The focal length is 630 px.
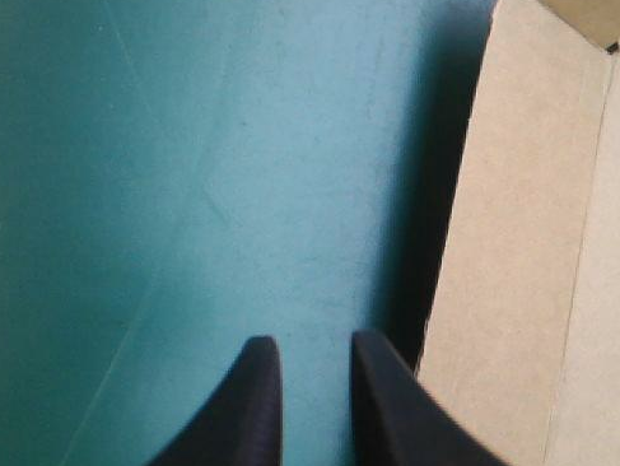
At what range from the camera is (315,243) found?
270 mm

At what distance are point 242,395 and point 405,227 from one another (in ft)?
0.664

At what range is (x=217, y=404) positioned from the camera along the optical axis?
0.299ft

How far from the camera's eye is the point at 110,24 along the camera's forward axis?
243mm

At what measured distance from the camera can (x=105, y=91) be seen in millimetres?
242

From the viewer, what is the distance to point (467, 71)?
11.85 inches

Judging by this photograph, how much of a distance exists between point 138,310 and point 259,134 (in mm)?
86

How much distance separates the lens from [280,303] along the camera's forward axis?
0.867ft

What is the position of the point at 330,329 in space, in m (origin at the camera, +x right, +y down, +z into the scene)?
(0.009, 0.041, 0.272)

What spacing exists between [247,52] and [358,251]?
9.7cm

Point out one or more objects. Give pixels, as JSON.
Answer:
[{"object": "box", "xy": [568, 260]}]

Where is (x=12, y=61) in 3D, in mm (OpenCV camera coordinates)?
(-110, -63, 232)

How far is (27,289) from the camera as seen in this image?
0.758ft

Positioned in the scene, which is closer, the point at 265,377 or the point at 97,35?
the point at 265,377

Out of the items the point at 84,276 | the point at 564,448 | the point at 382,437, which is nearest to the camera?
the point at 382,437

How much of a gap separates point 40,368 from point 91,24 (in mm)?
130

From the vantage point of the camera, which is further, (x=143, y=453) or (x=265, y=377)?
(x=143, y=453)

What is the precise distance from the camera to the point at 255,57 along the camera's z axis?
262mm
